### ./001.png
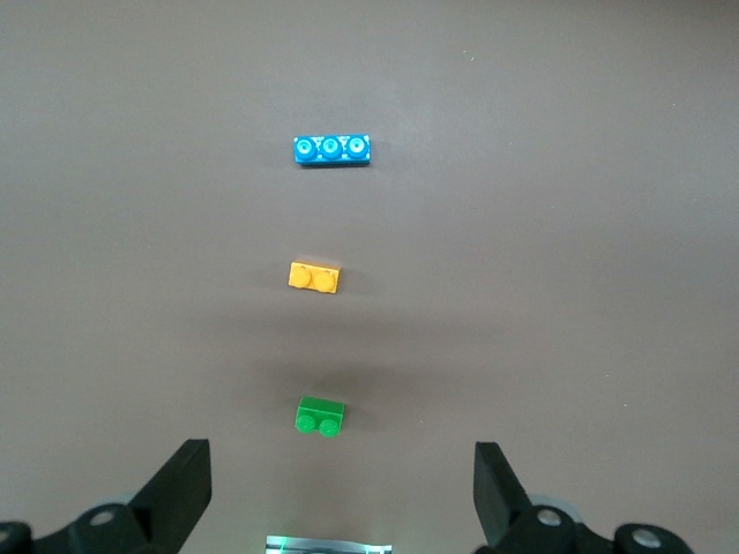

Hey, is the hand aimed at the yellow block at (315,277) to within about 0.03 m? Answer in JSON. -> {"value": false}
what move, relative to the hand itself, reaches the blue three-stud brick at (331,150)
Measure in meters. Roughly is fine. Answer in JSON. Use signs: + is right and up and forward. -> {"right_m": -0.04, "up_m": 0.19, "forward_m": 0.40}
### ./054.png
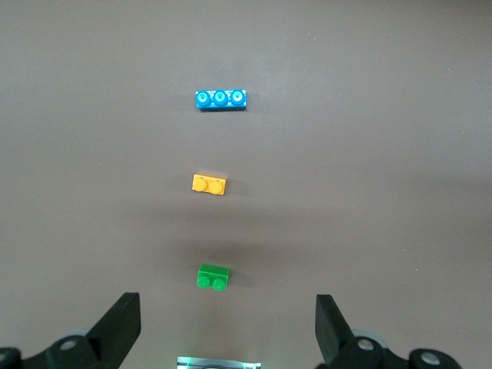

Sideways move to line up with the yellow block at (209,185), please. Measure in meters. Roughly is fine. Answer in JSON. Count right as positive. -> {"right_m": -0.07}
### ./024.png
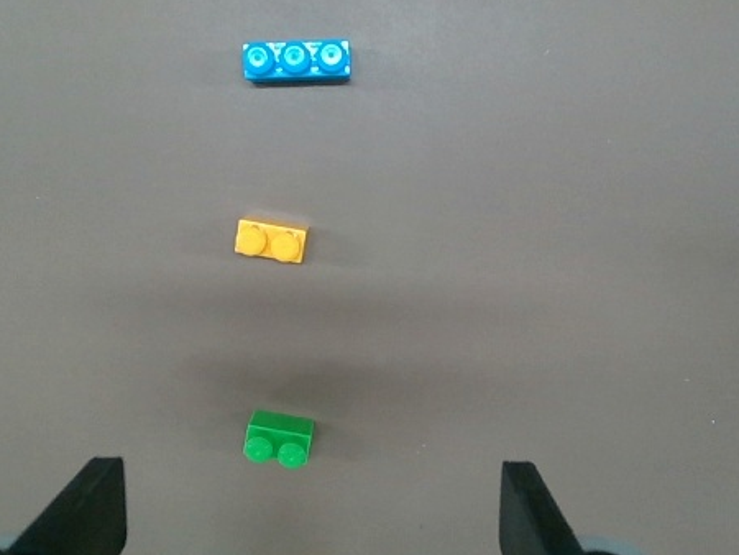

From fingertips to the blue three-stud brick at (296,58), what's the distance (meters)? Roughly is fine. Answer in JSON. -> {"value_m": 0.45}
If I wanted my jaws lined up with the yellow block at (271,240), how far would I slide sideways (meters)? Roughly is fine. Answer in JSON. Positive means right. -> {"right_m": -0.07}
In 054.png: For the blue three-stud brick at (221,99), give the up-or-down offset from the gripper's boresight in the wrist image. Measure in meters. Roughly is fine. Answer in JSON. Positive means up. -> {"up_m": 0.19}
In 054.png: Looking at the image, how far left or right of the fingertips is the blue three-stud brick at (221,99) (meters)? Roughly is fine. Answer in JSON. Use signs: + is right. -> {"right_m": -0.04}
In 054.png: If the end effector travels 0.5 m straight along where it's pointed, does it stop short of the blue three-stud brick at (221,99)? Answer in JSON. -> {"value": false}
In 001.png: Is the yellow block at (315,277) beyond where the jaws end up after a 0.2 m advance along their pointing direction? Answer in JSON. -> {"value": true}
